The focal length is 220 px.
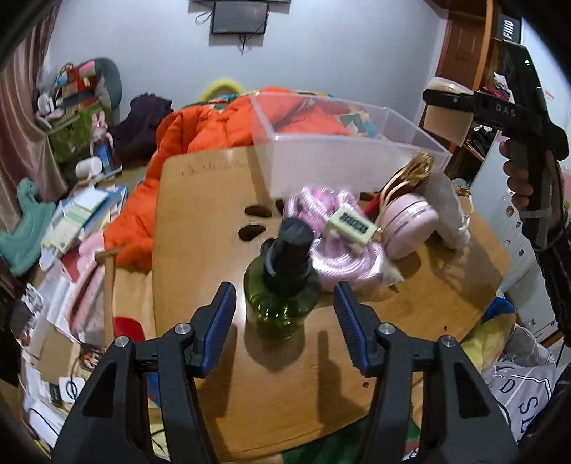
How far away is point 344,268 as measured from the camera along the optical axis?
147 millimetres

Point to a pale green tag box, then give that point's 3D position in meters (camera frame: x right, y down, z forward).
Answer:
[352, 227], at (0.047, -0.002, 0.153)

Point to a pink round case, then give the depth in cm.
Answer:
(410,224), 14.7 cm

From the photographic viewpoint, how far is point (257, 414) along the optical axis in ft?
0.321

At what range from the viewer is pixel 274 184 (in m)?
0.211

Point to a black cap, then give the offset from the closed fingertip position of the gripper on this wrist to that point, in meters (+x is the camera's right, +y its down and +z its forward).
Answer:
(282, 282), offset (-0.001, -0.013, -0.041)

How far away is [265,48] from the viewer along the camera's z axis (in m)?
1.251

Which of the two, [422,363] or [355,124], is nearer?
[422,363]

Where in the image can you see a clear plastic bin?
(343, 150)

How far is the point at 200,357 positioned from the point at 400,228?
0.504ft

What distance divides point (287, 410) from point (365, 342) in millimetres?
82

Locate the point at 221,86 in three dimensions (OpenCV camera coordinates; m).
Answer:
(-0.502, -1.122, 1.386)

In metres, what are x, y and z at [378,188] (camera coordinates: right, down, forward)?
(0.115, -0.052, 0.252)

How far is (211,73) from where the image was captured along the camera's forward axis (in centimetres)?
128.9

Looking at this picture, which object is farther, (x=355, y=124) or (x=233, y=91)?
(x=233, y=91)

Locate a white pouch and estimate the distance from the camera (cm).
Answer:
(449, 211), 17.9 cm

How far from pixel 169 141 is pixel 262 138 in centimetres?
28.1

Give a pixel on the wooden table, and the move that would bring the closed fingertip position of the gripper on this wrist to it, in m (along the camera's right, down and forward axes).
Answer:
(200, 199), offset (-0.088, -0.067, 0.082)

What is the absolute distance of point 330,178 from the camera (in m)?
0.220

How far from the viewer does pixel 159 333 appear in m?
0.123

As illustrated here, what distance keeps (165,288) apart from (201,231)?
2.43 inches

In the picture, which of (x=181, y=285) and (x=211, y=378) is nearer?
(x=211, y=378)

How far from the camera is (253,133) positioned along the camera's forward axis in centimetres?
29.6
